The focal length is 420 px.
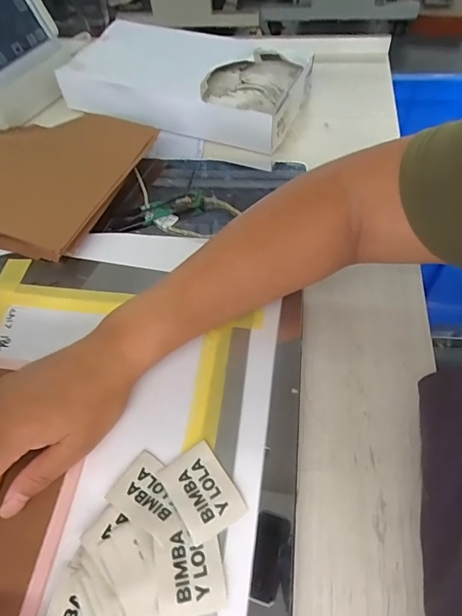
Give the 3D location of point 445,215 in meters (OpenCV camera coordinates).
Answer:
(0.132, -0.057, 0.257)

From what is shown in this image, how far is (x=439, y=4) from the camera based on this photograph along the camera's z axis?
7.344 feet

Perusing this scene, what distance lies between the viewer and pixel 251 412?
1.058 ft

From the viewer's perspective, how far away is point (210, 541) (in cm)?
26.7

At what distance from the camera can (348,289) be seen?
396 millimetres

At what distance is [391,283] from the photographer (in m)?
0.389

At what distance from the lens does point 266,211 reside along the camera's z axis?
0.315 m

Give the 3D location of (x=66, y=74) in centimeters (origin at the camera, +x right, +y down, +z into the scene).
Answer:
(-21.4, -30.3, 54.2)

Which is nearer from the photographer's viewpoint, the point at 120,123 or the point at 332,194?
the point at 332,194

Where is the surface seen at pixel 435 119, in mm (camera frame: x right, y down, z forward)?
(358, -330, 728)

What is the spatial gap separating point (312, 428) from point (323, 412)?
0.056ft

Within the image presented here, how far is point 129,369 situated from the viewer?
0.303m

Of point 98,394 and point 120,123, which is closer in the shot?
point 98,394

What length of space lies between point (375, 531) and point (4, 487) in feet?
0.852

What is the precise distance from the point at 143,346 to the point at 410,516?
0.736 ft

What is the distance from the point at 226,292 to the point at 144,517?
16.1cm

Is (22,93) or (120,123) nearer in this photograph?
(120,123)

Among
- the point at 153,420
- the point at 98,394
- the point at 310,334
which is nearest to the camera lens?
the point at 98,394

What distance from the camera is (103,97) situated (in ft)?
1.782

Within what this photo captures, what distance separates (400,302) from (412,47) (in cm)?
255.0

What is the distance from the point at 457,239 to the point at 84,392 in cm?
26.6

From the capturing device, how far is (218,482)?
28.8 centimetres

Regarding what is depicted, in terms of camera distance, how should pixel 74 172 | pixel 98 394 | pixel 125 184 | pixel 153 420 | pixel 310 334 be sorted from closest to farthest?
pixel 98 394 < pixel 153 420 < pixel 310 334 < pixel 125 184 < pixel 74 172
